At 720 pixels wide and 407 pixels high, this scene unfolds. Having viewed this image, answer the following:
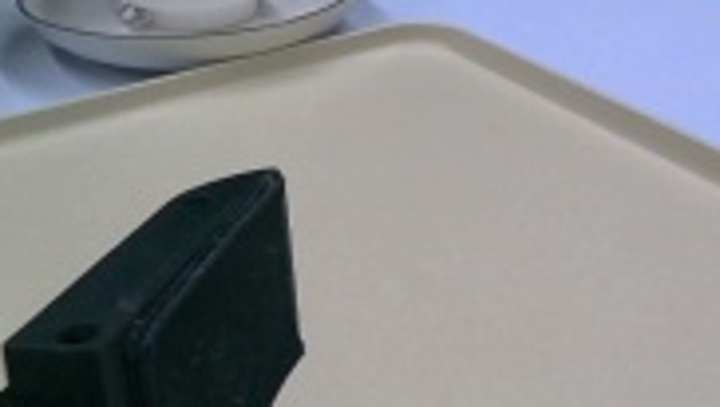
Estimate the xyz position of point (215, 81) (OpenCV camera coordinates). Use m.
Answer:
(-0.071, -0.064, 0.467)

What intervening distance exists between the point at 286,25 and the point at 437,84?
0.299 ft

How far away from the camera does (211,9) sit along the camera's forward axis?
1.717ft

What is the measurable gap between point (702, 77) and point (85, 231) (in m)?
0.32

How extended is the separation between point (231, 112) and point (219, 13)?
0.356 feet

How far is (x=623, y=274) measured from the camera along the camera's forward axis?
305 millimetres

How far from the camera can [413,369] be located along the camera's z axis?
277 millimetres

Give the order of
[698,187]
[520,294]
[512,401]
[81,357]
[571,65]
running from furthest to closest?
[571,65] > [698,187] > [520,294] > [512,401] > [81,357]

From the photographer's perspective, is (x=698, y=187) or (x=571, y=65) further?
(x=571, y=65)

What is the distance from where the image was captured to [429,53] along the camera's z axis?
49.3 centimetres

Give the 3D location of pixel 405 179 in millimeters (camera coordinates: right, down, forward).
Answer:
(21, -10, 376)

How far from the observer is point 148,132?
0.43 meters

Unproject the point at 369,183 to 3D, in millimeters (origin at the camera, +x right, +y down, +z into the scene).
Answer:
(6, -9, 376)

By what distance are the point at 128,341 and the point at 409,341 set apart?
223 millimetres

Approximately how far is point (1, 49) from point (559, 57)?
0.32 meters

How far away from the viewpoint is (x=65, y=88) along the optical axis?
1.622 feet

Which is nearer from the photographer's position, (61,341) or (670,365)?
(61,341)

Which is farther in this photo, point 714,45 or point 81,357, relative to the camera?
point 714,45

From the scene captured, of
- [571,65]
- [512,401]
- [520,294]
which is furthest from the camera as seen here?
[571,65]

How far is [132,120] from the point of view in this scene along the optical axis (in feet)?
1.47

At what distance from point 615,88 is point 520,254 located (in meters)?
0.17

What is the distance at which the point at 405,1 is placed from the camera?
1.898 ft

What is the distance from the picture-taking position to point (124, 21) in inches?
21.01
